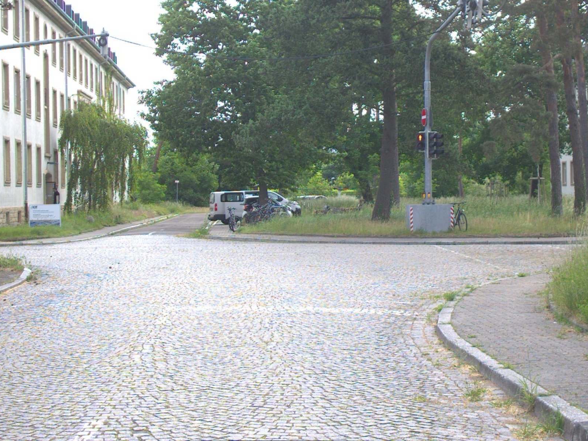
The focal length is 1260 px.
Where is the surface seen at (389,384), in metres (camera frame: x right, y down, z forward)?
(0.77, 1.32, 10.25)

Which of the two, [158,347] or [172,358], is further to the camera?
[158,347]

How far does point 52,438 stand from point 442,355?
17.6 ft

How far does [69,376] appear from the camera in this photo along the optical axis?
418 inches

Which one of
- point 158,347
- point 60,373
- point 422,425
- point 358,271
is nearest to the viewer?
point 422,425

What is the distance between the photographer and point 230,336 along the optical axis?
13479 mm

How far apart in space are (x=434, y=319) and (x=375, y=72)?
3083 centimetres

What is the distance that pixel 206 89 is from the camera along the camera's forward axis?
6284 cm

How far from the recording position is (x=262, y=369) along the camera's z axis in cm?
1107

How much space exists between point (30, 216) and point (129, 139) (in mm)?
11892

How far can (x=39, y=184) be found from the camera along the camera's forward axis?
62.4 metres

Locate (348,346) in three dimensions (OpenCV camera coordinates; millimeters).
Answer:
(552, 1277, 12845)

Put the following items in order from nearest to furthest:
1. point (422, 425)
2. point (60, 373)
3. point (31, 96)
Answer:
point (422, 425) → point (60, 373) → point (31, 96)

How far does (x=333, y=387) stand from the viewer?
9893 mm

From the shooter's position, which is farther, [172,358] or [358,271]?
[358,271]

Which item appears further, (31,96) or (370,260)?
(31,96)

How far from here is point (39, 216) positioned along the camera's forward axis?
58.5m

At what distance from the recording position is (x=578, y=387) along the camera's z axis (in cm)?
938

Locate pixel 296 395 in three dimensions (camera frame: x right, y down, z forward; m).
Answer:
(0.02, 1.33, 9.66)

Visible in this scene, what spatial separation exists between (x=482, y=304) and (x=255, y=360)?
5.83m

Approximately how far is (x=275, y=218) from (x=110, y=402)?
45686mm

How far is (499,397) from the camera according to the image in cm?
973

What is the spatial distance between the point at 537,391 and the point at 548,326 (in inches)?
198
